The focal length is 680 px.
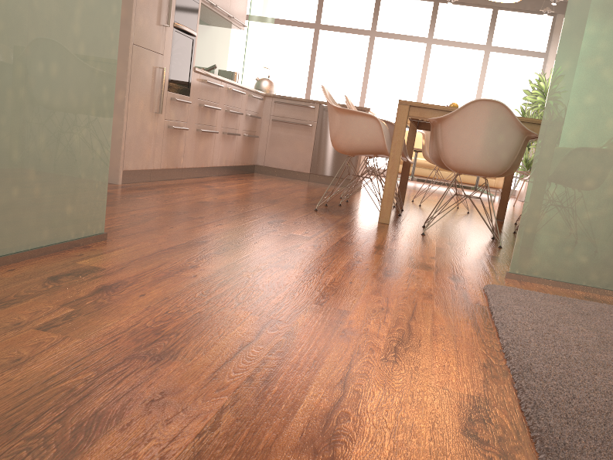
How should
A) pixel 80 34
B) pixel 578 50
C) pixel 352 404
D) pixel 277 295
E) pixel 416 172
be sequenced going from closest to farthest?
pixel 352 404 → pixel 277 295 → pixel 80 34 → pixel 578 50 → pixel 416 172

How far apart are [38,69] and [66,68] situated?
0.15 meters

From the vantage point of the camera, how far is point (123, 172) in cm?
468

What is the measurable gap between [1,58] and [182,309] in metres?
0.83

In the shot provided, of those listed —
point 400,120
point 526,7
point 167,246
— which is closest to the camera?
point 167,246

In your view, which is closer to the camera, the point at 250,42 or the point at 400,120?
the point at 400,120

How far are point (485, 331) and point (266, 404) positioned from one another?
40.1 inches

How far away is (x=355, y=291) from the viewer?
2.34 metres

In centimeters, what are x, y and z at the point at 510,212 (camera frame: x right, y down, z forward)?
(234, -20, 787)

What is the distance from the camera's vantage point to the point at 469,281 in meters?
2.89

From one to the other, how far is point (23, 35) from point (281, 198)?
3473 millimetres

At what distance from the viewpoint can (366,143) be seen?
4.74 meters

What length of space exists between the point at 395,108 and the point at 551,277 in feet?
32.5

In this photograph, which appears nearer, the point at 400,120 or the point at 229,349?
the point at 229,349

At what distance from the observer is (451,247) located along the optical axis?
12.9ft

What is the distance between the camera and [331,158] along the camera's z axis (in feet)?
25.7

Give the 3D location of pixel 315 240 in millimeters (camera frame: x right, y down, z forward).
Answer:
(46, 52, 3423)

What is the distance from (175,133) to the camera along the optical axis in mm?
5464

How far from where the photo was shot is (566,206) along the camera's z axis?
3.04m

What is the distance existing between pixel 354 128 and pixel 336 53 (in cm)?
845

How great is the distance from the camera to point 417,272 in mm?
2913

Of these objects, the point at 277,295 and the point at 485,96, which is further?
the point at 485,96

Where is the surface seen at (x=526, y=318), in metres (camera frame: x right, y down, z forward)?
(0.72, 0.29, 2.22)
